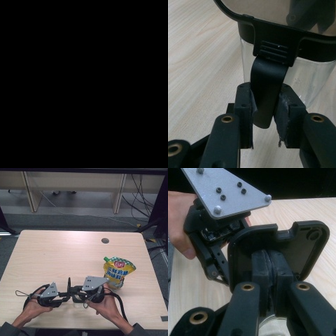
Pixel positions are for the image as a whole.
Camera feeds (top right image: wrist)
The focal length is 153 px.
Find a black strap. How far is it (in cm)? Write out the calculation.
Pixel: (266, 91)
Opposite edges: (250, 88), (276, 97)
Span in the image = √((276 − 250)² + (97 − 88)²) = 28 px
Actual span ≈ 1.4 cm
Depth = focal length × actual span / span in the image = 153 × 1.4 / 28 = 7.6 cm
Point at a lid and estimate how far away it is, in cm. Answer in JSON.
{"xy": [284, 34], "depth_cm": 6.6}
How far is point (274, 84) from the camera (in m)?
0.073
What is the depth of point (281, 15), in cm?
6.2
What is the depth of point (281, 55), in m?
0.071
